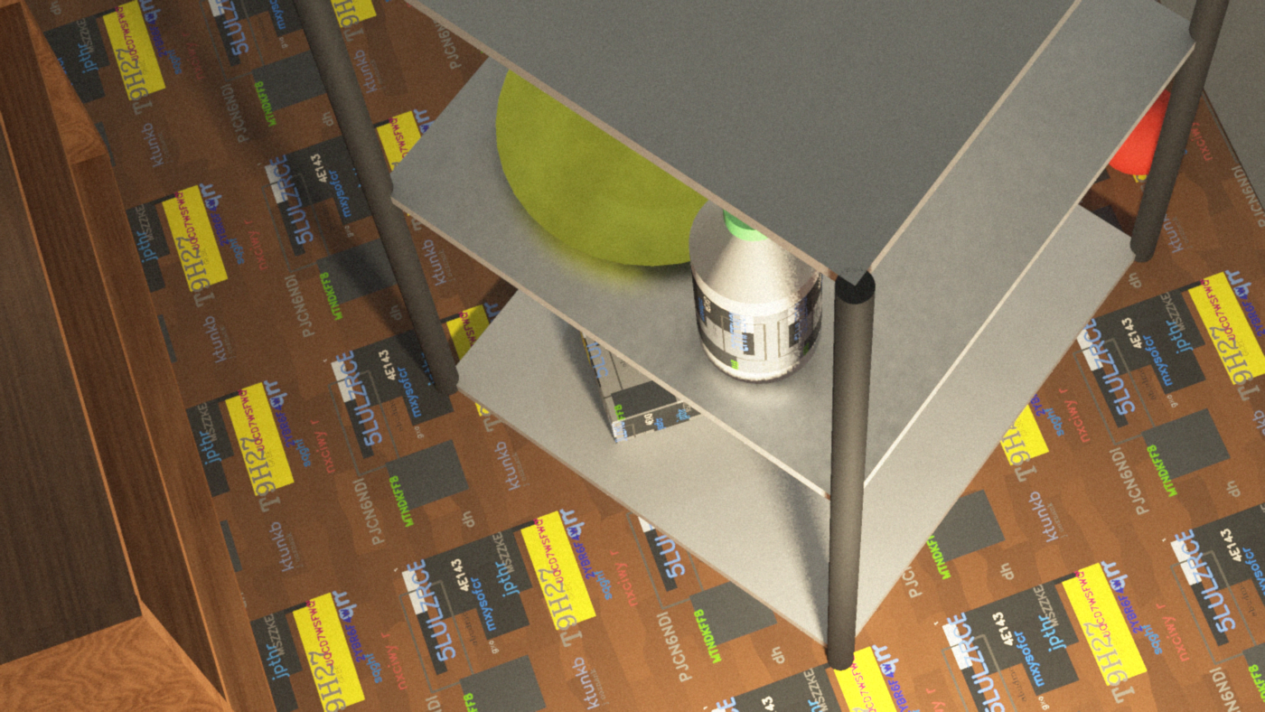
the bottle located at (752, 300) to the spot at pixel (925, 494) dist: 0.42 m
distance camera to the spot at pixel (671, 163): 1.12 m
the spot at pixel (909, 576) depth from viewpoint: 1.66 m
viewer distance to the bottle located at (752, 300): 1.29 m
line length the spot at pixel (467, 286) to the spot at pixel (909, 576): 0.35 m
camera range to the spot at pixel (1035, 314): 1.71 m
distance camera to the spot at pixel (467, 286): 1.75 m
